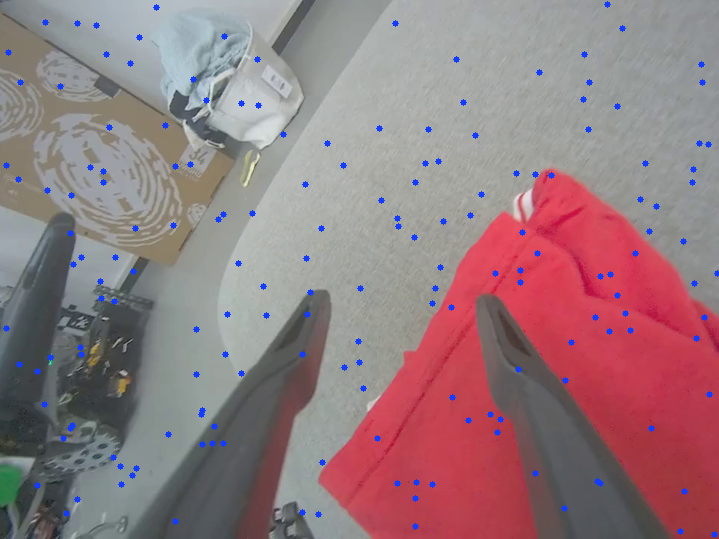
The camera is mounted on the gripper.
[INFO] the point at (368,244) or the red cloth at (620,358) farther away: the point at (368,244)
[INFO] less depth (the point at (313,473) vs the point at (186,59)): the point at (313,473)
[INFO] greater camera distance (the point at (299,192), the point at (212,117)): the point at (212,117)
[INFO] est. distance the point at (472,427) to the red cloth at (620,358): 6 cm
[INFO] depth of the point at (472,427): 14 cm
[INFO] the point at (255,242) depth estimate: 39 cm
